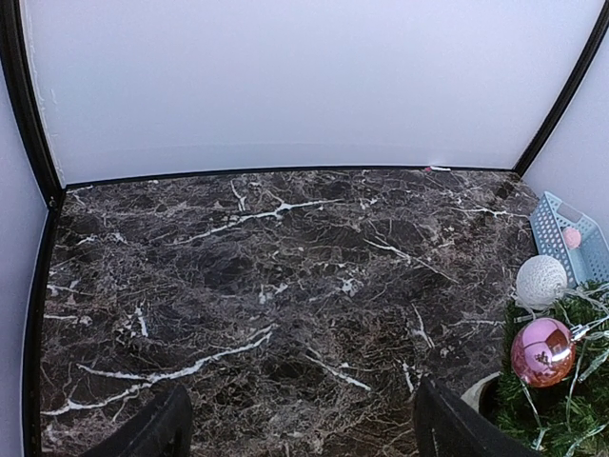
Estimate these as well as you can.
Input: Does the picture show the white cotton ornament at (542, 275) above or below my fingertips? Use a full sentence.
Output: In the picture, the white cotton ornament at (542, 275) is above the fingertips.
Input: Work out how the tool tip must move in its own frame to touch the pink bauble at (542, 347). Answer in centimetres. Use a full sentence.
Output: In the tool frame, the offset from the fingertips to the pink bauble at (542, 347) is 15.1 cm right, 4.3 cm down and 5.0 cm forward.
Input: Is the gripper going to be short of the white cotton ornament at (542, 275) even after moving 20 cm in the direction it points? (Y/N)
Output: N
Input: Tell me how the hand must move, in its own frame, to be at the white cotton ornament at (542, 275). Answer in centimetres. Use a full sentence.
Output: In the end effector's own frame, reaching the white cotton ornament at (542, 275) takes a move of 21.2 cm right, 4.1 cm down and 13.0 cm forward.
